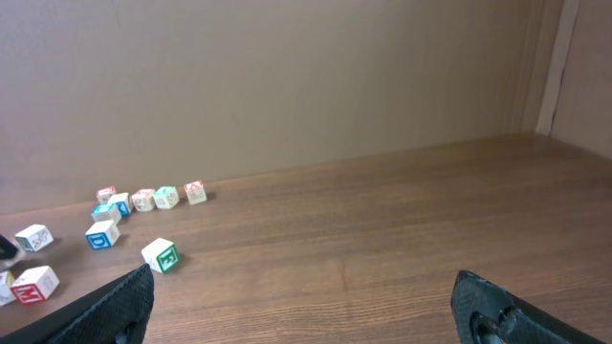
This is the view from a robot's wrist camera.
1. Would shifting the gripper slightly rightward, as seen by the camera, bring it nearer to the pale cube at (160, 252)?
no
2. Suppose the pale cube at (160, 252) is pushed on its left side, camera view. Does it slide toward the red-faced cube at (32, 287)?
no
